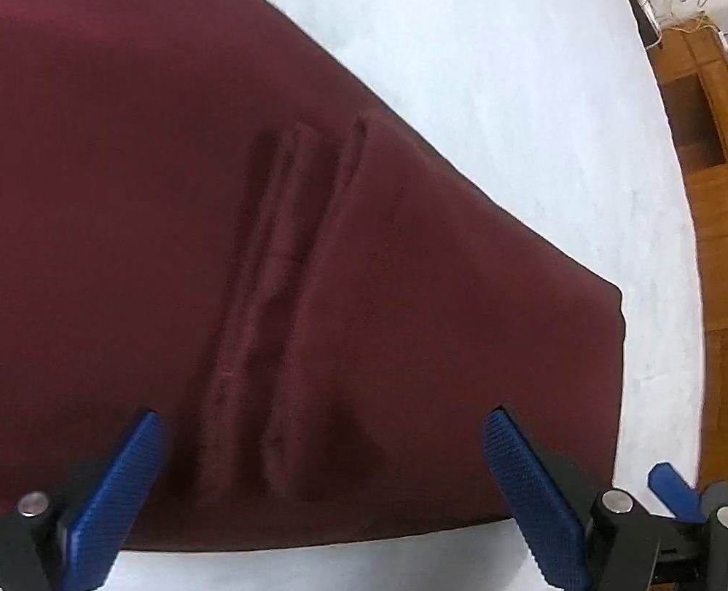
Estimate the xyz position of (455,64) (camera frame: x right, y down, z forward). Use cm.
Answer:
(5.9, -14.2, 25.0)

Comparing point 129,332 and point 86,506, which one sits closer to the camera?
point 86,506

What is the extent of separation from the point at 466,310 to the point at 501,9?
293mm

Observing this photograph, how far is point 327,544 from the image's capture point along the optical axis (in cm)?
16.3

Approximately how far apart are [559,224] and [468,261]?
12.3cm

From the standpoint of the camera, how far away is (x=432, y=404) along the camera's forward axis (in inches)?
7.48

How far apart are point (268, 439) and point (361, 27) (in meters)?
0.196

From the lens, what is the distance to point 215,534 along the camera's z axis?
134mm

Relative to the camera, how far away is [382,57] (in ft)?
0.674

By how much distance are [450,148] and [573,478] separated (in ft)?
0.599

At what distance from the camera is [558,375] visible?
253mm

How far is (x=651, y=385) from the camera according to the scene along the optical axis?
403 mm

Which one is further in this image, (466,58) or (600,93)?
(600,93)

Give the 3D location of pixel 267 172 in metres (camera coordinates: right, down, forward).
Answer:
(-0.035, -0.046, 0.159)

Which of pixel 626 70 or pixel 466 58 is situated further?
pixel 626 70

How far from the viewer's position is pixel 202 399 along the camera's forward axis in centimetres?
13.9

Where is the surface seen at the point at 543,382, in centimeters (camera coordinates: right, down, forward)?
(10.5, 5.0, 24.3)

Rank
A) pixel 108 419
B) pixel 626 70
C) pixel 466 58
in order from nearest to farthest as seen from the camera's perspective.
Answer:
pixel 108 419
pixel 466 58
pixel 626 70

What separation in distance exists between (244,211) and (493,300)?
13.0 cm

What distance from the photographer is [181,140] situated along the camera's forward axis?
5.65 inches

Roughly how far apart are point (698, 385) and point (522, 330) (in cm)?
66.4

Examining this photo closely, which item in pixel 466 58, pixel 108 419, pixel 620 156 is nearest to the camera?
pixel 108 419

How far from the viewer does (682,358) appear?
21.03 inches
